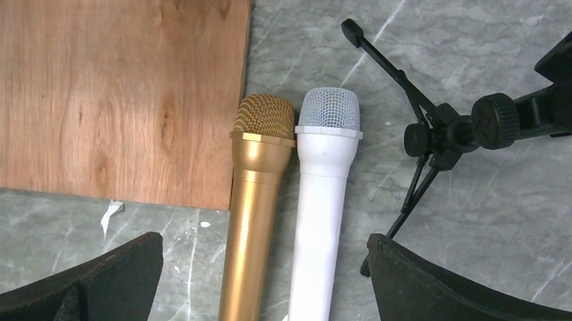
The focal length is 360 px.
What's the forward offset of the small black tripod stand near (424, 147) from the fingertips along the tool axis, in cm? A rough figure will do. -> For the fingertips to be even with the small black tripod stand near (424, 147), the arm must advance 9cm.
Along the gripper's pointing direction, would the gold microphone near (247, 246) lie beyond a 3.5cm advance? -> Yes
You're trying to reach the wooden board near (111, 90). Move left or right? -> The wooden board near (111, 90) is positioned to the gripper's left.
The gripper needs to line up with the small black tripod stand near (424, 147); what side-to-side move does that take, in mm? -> The off-center distance of the small black tripod stand near (424, 147) from the gripper centerline is 99mm right.
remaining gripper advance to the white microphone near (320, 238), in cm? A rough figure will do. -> The white microphone near (320, 238) lies ahead of the gripper tips, along the gripper axis, by 6cm.
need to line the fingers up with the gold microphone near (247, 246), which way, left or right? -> Relative to my fingers, the gold microphone near (247, 246) is on my left.
